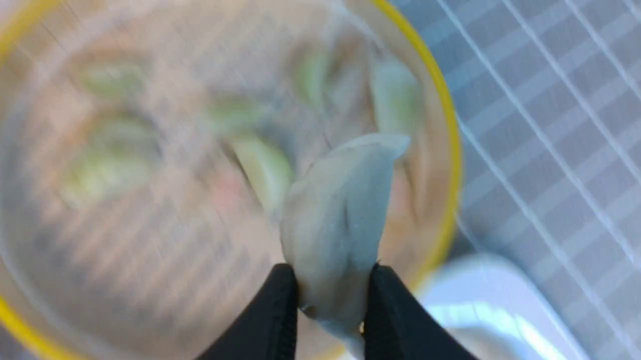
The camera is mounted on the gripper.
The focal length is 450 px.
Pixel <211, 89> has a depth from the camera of 28.2 centimetres.
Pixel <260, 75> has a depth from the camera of 28.7 centimetres.
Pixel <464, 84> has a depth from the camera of 34.2 centimetres.
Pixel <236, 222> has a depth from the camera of 27.2 centimetres.
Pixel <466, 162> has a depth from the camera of 33.1 centimetres.
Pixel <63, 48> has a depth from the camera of 26.0 centimetres.
